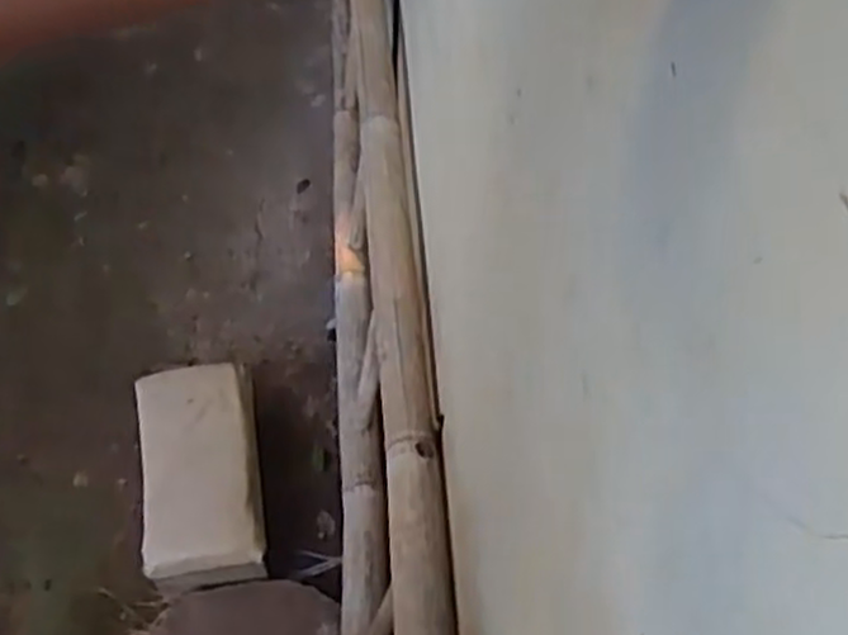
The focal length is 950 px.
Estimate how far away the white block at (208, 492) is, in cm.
155.8
